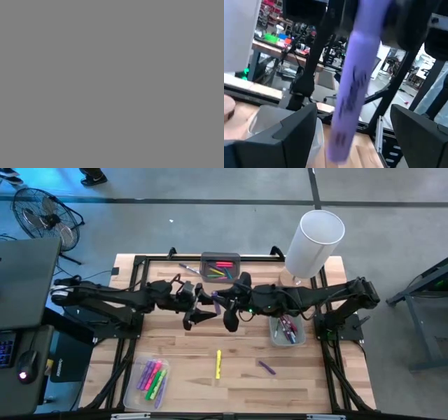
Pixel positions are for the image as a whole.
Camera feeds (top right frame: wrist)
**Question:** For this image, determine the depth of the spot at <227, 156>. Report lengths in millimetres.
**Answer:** ~36 millimetres

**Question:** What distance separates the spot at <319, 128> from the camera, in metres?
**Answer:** ~0.511 metres

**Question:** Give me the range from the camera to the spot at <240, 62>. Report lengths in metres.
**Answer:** ~0.408 metres

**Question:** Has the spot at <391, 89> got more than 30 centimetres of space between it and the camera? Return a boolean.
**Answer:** true

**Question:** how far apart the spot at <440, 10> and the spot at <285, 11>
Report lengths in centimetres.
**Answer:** ~14.5 centimetres

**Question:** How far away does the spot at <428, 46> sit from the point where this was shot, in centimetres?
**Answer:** ~14.4 centimetres

